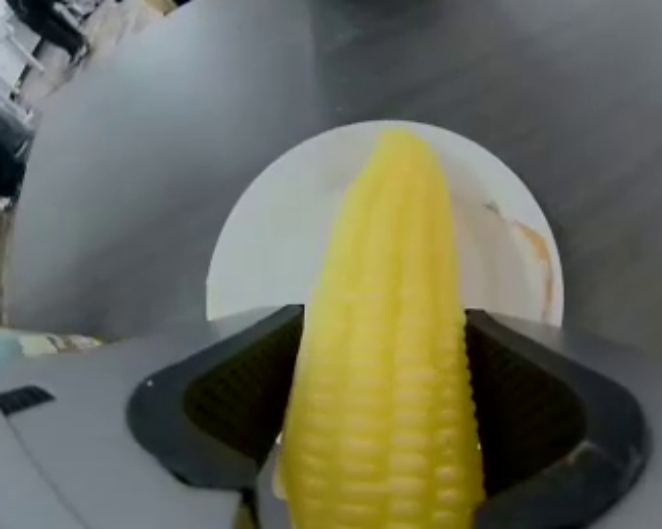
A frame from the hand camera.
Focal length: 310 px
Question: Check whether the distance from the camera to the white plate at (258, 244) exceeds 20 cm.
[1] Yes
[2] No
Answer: 2

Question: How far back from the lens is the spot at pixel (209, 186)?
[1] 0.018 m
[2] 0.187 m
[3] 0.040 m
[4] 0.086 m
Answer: 2

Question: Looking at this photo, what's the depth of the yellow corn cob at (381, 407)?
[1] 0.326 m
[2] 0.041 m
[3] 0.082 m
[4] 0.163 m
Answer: 3

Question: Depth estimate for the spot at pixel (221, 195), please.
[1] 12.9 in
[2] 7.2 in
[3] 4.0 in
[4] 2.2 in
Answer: 2

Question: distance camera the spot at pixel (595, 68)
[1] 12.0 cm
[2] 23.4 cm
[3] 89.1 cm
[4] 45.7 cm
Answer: 1

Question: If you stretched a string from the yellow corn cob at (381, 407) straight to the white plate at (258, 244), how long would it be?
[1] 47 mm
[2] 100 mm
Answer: 2

